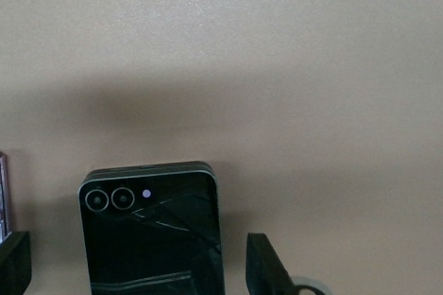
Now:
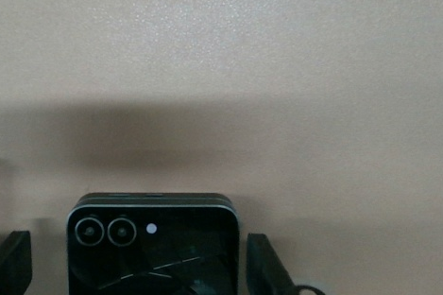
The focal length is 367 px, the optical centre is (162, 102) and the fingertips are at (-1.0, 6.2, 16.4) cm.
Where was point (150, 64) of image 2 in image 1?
[140, 51]
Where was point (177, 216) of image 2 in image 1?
[166, 181]
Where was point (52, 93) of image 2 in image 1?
[55, 90]
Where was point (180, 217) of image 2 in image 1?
[169, 183]
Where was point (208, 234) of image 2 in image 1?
[193, 194]
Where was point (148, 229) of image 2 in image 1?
[143, 194]
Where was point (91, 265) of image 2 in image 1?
[101, 227]
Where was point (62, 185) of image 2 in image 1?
[72, 165]
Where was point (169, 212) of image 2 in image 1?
[160, 179]
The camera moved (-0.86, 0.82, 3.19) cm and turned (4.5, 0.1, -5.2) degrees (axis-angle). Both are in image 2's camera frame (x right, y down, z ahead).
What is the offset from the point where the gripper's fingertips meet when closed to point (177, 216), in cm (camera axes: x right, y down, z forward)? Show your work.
Same point in image 1: (166, 181)
Lens distortion: small
Without the rotation = (166, 181) rotated by (-4.5, -0.1, 5.2) degrees = (157, 212)
Parallax in x = 157 - 177 = -20 px
Pixels from centre = 157 - 162 = -5 px
Depth = (focal length × move right - pixels from centre × move ahead) / parallax = (367 × (-0.86) - (-5) × 3.19) / (-20) = (-315.62 - (-15.95)) / (-20) = -299.67 / (-20) = 15.0 cm
Right of the camera = (x - centre x) × depth / focal length = (177 - 162) × 15.0 / 367 = 0.6 cm
Down from the camera = (y - centre y) × depth / focal length = (216 - 102) × 15.0 / 367 = 4.7 cm
Offset = (right, down, depth) - fingertips = (0.6, 4.7, 15.0) - (-1.0, 6.2, 16.4) = (1.6, -1.5, -1.4) cm
Between the fingers? maybe
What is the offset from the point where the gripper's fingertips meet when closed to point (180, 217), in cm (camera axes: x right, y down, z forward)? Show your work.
Same point in image 1: (169, 183)
Lens distortion: small
Without the rotation = (169, 183) rotated by (-4.5, -0.1, 5.2) degrees = (160, 214)
Parallax in x = 160 - 180 = -20 px
Pixels from centre = 160 - 162 = -2 px
Depth = (focal length × move right - pixels from centre × move ahead) / parallax = (367 × (-0.86) - (-2) × 3.19) / (-20) = (-315.62 - (-6.38)) / (-20) = -309.24 / (-20) = 15.5 cm
Right of the camera = (x - centre x) × depth / focal length = (180 - 162) × 15.5 / 367 = 0.8 cm
Down from the camera = (y - centre y) × depth / focal length = (217 - 102) × 15.5 / 367 = 4.9 cm
Offset = (right, down, depth) - fingertips = (0.8, 4.9, 15.5) - (-1.0, 6.2, 16.4) = (1.8, -1.3, -0.9) cm
Between the fingers? maybe
